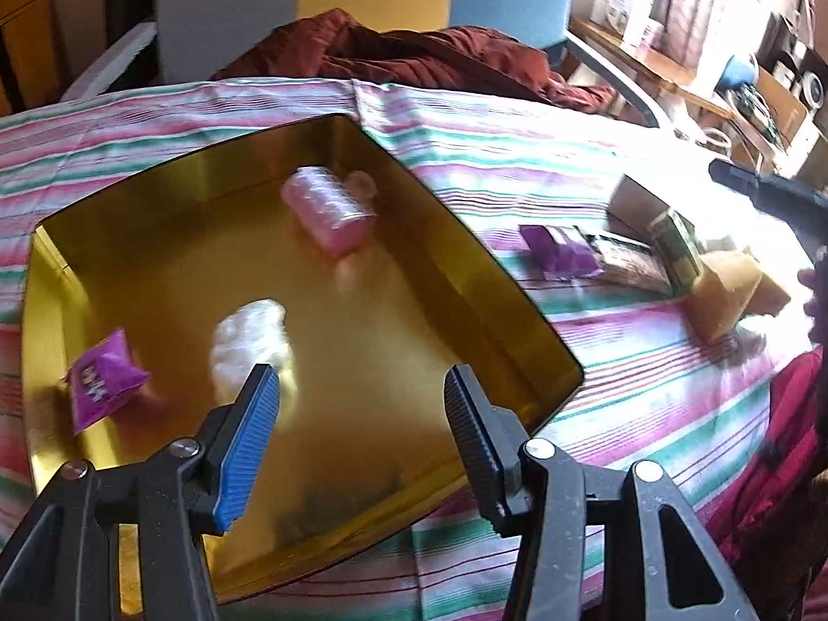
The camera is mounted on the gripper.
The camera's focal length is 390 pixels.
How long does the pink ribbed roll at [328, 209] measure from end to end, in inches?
~3 in
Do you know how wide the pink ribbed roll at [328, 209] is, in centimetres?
~4 cm
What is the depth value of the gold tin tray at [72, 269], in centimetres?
~26 cm
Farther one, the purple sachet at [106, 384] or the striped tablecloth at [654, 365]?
The striped tablecloth
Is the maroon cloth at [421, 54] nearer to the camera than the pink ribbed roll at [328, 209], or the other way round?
The pink ribbed roll
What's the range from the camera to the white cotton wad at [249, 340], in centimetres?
~19 cm
